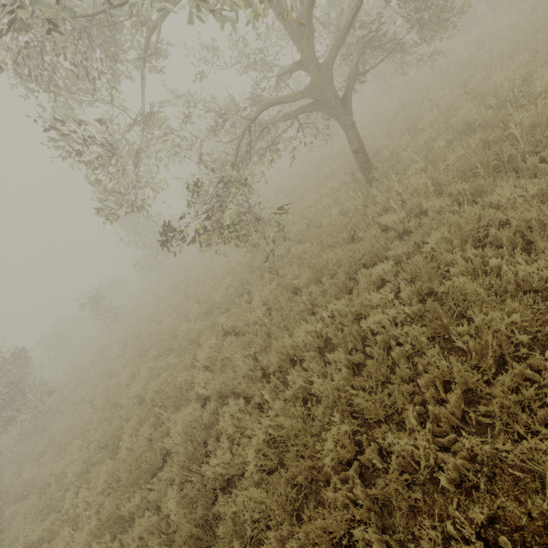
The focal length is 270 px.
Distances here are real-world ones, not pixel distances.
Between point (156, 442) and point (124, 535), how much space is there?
166 cm

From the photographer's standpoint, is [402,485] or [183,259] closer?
[402,485]

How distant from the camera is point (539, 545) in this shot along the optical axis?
2262 mm

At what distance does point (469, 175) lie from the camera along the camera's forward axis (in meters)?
5.55

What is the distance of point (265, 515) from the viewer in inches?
136

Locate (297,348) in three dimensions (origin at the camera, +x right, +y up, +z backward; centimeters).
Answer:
(47, -147, -543)

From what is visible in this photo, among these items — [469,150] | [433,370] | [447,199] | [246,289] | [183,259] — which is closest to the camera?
[433,370]

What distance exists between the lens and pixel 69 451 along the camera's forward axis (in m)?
8.71

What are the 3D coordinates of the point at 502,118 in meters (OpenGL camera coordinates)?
(4.92, 3.35, -5.91)

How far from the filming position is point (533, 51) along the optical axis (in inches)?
285

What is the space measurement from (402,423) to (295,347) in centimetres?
235

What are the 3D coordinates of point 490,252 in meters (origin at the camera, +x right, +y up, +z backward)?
(3.24, 0.33, -4.11)

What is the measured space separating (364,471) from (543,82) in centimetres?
827

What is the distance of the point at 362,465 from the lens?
11.5 ft

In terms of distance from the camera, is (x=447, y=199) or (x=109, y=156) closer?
(x=447, y=199)

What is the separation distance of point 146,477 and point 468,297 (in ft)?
23.5

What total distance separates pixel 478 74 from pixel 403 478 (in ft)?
35.5

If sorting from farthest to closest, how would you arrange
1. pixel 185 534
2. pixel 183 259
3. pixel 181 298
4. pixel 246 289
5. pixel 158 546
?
pixel 183 259, pixel 181 298, pixel 246 289, pixel 158 546, pixel 185 534

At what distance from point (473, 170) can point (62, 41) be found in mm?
7941

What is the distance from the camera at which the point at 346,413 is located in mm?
3717

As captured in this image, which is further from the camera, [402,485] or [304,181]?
[304,181]

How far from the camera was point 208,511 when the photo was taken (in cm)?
443
